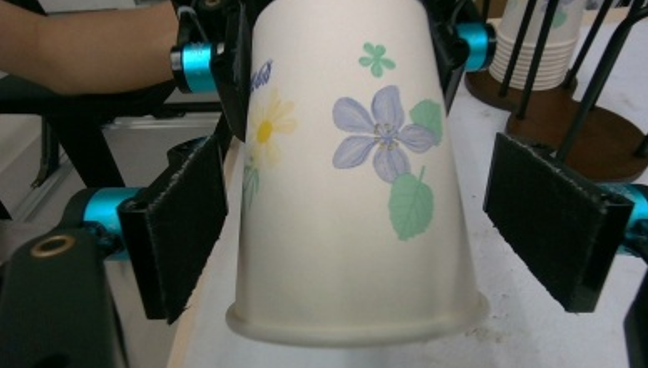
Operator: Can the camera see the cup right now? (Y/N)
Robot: Y
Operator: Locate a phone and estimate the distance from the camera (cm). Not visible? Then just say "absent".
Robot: absent
